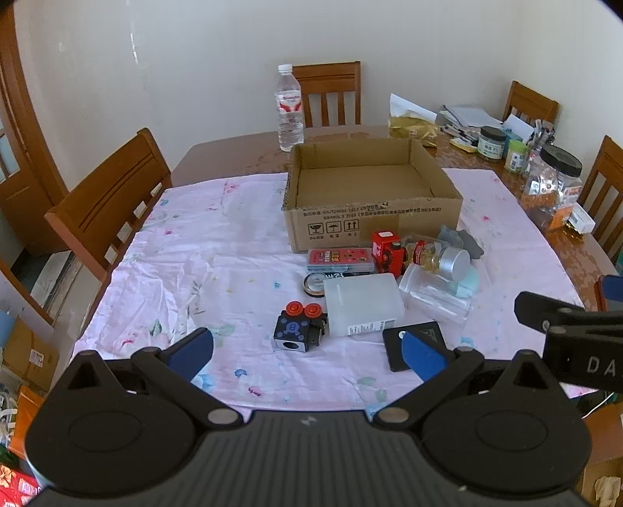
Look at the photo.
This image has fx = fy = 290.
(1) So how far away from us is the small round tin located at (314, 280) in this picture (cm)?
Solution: 37.2 cm
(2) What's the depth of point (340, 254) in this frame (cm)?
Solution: 39.3 cm
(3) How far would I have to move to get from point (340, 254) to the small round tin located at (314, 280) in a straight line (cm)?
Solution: 5.3 cm
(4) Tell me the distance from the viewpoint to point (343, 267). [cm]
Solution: 36.6 cm
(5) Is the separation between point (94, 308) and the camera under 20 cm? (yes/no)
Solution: no
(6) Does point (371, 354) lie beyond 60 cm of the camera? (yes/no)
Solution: no
